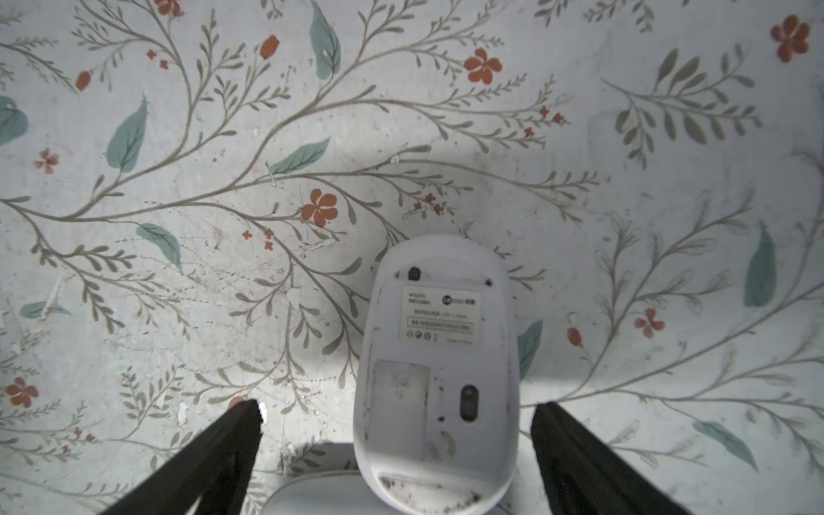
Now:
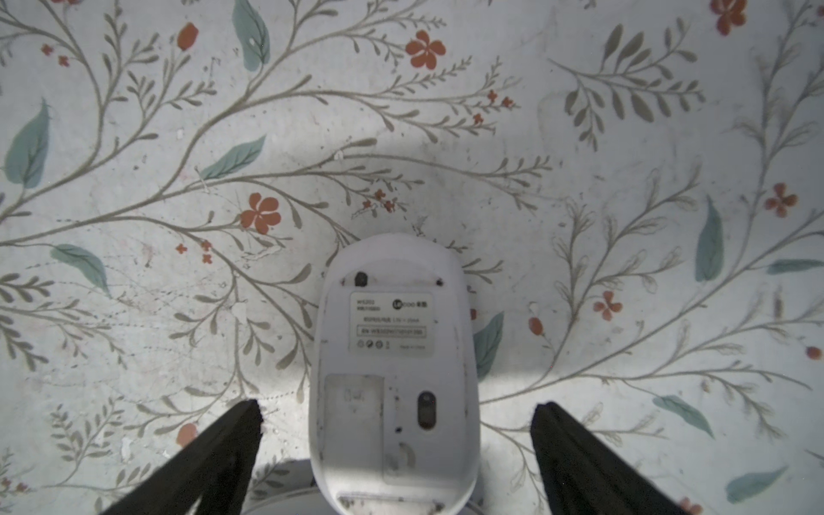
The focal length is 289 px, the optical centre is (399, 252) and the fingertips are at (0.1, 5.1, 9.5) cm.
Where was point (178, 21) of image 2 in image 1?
[263, 33]
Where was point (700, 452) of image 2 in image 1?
[742, 484]
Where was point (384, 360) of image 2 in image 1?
[431, 352]
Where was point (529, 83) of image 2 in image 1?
[581, 101]
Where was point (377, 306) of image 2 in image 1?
[428, 300]
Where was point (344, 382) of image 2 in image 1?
[392, 368]
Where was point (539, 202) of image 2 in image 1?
[584, 215]
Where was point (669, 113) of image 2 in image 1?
[723, 137]
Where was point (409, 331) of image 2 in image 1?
[456, 326]
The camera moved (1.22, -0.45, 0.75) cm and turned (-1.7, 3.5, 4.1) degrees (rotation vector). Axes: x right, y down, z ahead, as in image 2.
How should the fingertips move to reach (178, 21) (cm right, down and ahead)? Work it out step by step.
Match in image 1: (263, 33)
Lens distortion: small
With the camera's turn undone = (263, 33) rotated by (1.7, -3.5, -4.1) degrees = (220, 23)
Parallax in x = 220 - 178 = 42 px
Pixels from centre = 220 - 399 = -179 px
Depth = (focal length * move right - pixels from centre * move ahead) / parallax = (289 * 1.22 - (-179) * 0.75) / 42 = (352.58 - (-134.25)) / 42 = 486.83 / 42 = 11.6 cm
Right of the camera ~ -8.9 cm
Down from the camera ~ -8.7 cm
Offset = (right, down, depth) - fingertips = (-8.9, -8.7, 11.6) - (0.1, 5.1, 9.5) = (-9.0, -13.8, 2.1) cm
Between the fingers? no
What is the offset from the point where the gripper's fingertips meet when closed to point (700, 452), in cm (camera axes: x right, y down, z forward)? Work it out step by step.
Match in image 1: (742, 484)
Lens distortion: small
With the camera's turn undone = (742, 484) rotated by (1.7, -3.5, -4.1) degrees = (710, 433)
Parallax in y = 433 - 452 = -19 px
Pixels from centre = 433 - 252 = 181 px
Depth = (focal length * move down - pixels from centre * move ahead) / parallax = (289 * (-0.45) - 181 * 0.75) / (-19) = (-130.05 - 135.75) / (-19) = -265.8 / (-19) = 14.0 cm
Right of the camera ~ 14.6 cm
Down from the camera ~ 9.0 cm
Offset = (right, down, depth) - fingertips = (14.6, 9.0, 14.0) - (0.1, 5.1, 9.5) = (14.5, 3.9, 4.5) cm
Between the fingers? no
